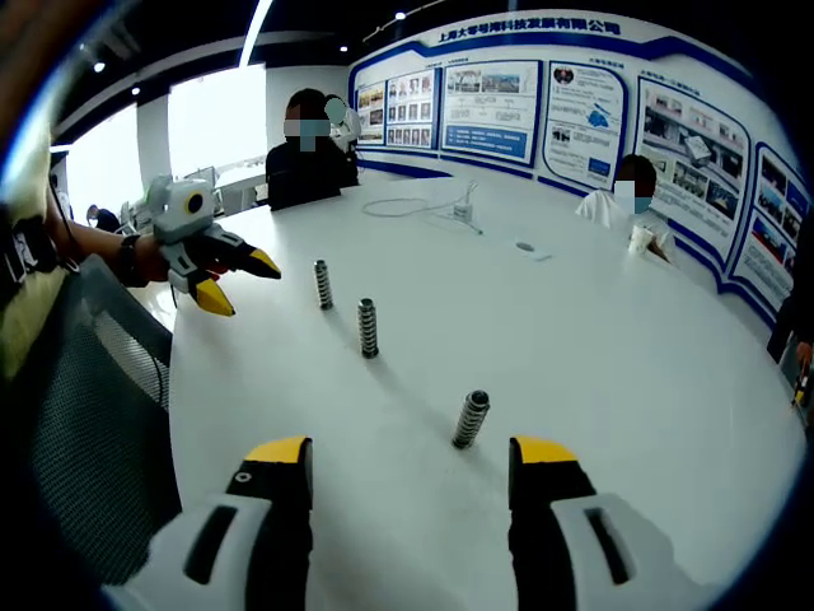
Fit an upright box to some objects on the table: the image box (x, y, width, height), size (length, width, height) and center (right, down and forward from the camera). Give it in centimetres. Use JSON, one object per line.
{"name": "metal spring bolt", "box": [452, 390, 38, 59], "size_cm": [1.2, 1.2, 5.8], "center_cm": [3.9, 7.8, 15.7]}
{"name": "metal spring bolt", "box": [357, 298, 22, 61], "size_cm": [1.3, 1.3, 5.7], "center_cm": [-3.4, 2.4, 22.9]}

